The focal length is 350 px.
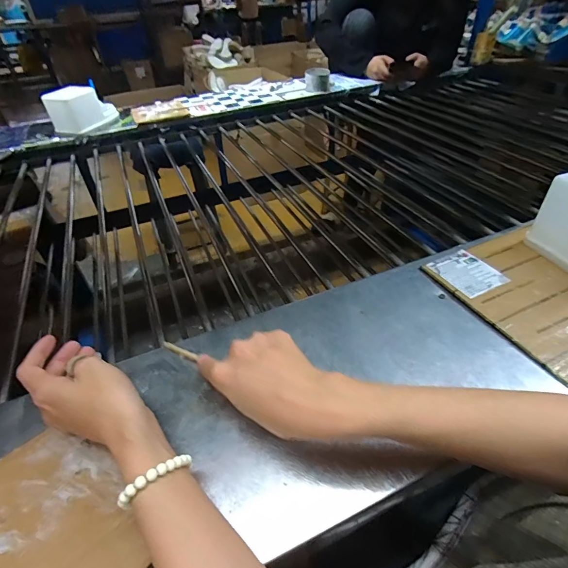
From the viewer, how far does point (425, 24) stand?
141.5 cm

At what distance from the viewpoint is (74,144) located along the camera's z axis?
1052 mm

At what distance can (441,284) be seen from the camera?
467mm

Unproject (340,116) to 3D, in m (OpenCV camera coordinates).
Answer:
(0.198, -0.586, 1.235)

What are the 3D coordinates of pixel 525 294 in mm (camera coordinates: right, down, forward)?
(296, 13, 434)

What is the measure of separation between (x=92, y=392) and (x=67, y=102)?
40.56 inches

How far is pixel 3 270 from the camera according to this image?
0.845 meters

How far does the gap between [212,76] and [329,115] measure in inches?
56.74

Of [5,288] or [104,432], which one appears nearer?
[104,432]

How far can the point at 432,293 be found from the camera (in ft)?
1.511

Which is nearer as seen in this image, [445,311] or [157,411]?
[157,411]

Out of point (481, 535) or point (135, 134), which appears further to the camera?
point (135, 134)

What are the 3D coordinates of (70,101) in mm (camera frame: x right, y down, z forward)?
(-604, -515, 998)

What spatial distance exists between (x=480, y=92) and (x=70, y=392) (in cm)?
168.3

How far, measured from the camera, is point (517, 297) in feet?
1.415

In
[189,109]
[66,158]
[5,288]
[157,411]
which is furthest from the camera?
[189,109]

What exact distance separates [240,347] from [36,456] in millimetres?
206

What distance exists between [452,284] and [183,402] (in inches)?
13.97

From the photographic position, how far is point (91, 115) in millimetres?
1074

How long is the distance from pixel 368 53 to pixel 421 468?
59.74 inches

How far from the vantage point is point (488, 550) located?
1.263 ft

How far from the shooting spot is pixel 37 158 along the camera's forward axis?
1.050m

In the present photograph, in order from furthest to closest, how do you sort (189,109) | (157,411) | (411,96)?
(411,96) → (189,109) → (157,411)
